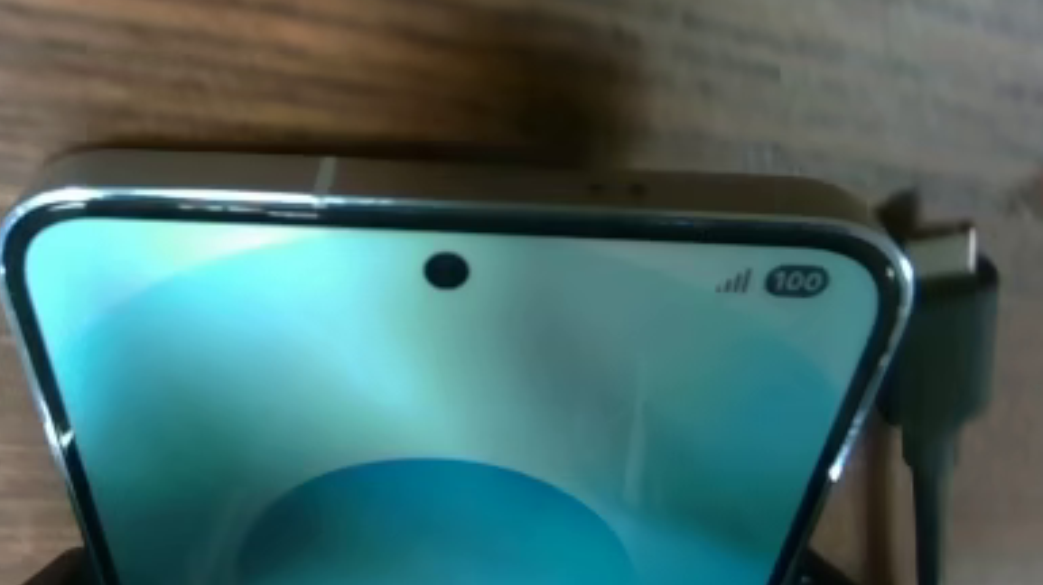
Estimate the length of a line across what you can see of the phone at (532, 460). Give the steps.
True size ≈ 6.6 cm
Endpoints: (60, 460), (841, 460)
Size in the image = 841 - 60 = 781 px
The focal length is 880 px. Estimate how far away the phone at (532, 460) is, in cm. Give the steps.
Distance from the camera = focal length * true size / size in the image = 880 * 6.6 / 781 = 7.4 cm
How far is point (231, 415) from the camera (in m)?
0.072
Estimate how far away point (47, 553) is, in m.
0.099
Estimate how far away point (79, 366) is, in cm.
7.0
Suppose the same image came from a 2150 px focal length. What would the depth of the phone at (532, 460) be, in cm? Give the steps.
Distance from the camera = focal length * true size / size in the image = 2150 * 6.6 / 781 = 18.2 cm
